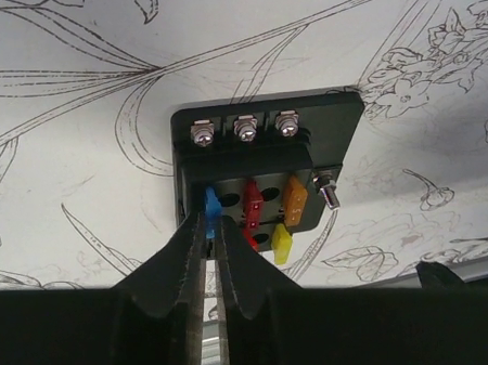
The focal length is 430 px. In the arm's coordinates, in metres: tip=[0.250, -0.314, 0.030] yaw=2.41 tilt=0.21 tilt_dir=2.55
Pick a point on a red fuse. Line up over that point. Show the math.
Red fuse: at (253, 201)
Spot straight below the gripper: (196, 221)
Offset right in the image ≈ 0.020 m
Offset up in the image ≈ 0.006 m
Image right, in the arm's axes = (cos(yaw), sin(yaw)) = (cos(2.41), sin(2.41)) = (-0.744, 0.668)
Image up, in the arm's axes = (-sin(yaw), cos(yaw)) = (-0.668, -0.744)
Move = offset right * image right + offset up * image up = 0.020 * (-0.744, 0.668) + 0.006 * (-0.668, -0.744) = (-0.019, 0.009) m
Target = tip + move = (0.250, -0.314) + (-0.019, 0.009) = (0.231, -0.305) m
Distance to move = sqrt((-0.019)^2 + 0.009^2) = 0.021 m
Already lined up (within 0.02 m)? 0.021 >= 0.02, so no
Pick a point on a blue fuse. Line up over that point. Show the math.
Blue fuse: at (212, 206)
Spot straight below the gripper: (196, 221)
Offset right in the image ≈ 0.006 m
Offset up in the image ≈ 0.008 m
Image right, in the arm's axes = (cos(yaw), sin(yaw)) = (cos(2.41), sin(2.41)) = (-0.744, 0.668)
Image up, in the arm's axes = (-sin(yaw), cos(yaw)) = (-0.668, -0.744)
Move = offset right * image right + offset up * image up = 0.006 * (-0.744, 0.668) + 0.008 * (-0.668, -0.744) = (-0.010, -0.002) m
Target = tip + move = (0.250, -0.314) + (-0.010, -0.002) = (0.240, -0.316) m
Distance to move = sqrt((-0.010)^2 + (-0.002)^2) = 0.010 m
Already lined up (within 0.02 m)? 0.010 < 0.02, so yes
